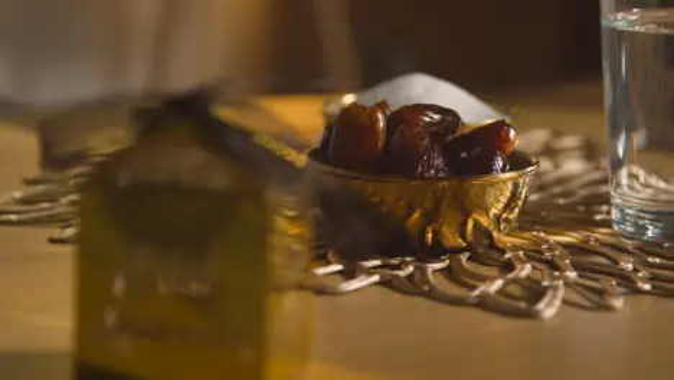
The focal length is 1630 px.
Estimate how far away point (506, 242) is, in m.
0.79
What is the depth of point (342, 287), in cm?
72.0
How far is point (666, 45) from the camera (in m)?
0.80
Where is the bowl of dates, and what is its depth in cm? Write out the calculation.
Position in the image: (418, 179)
Opposite edges: (311, 173), (527, 182)
Apparent size = √((527 - 311)² + (182 - 173)²) = 216 px
Physical size ≈ 9.9 cm
Depth = focal length · physical size / apparent size = 1630 · 9.9 / 216 = 74.7 cm
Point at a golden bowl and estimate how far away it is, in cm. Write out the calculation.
Position in the image: (416, 206)
Opposite edges: (318, 203), (520, 209)
Apparent size = √((520 - 318)² + (209 - 203)²) = 202 px
Physical size ≈ 9.3 cm
Depth = focal length · physical size / apparent size = 1630 · 9.3 / 202 = 75.0 cm
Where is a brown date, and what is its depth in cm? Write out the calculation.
Position in the image: (425, 120)
Opposite edges: (389, 118), (463, 121)
Apparent size = √((463 - 389)² + (121 - 118)²) = 74 px
Physical size ≈ 3.4 cm
Depth = focal length · physical size / apparent size = 1630 · 3.4 / 74 = 74.9 cm
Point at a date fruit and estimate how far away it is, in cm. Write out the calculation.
Position in the image: (357, 137)
Opposite edges: (343, 167), (375, 105)
Apparent size = √((375 - 343)² + (167 - 105)²) = 70 px
Physical size ≈ 3.2 cm
Depth = focal length · physical size / apparent size = 1630 · 3.2 / 70 = 74.5 cm
